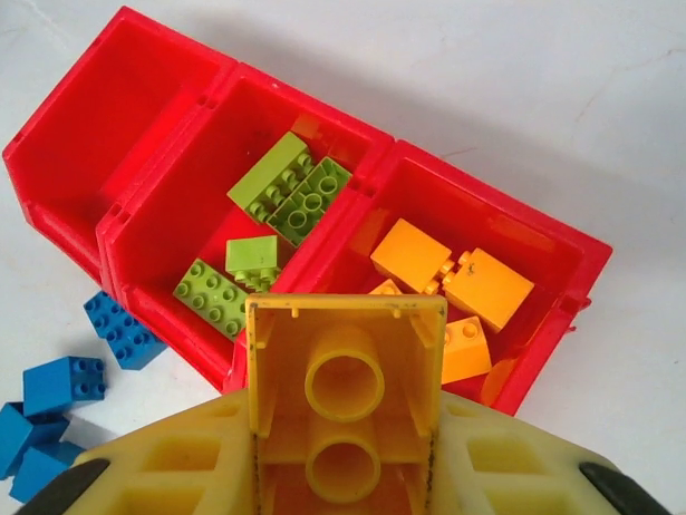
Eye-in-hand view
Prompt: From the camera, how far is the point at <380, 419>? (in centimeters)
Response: approximately 7.9 centimeters

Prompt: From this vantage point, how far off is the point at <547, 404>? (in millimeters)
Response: approximately 259 millimeters

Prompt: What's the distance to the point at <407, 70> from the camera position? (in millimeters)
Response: approximately 345 millimeters

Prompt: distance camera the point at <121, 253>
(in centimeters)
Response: approximately 26.9 centimeters

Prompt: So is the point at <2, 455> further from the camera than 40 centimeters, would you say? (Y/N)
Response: N

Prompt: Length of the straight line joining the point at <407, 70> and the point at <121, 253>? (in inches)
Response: approximately 9.8 inches

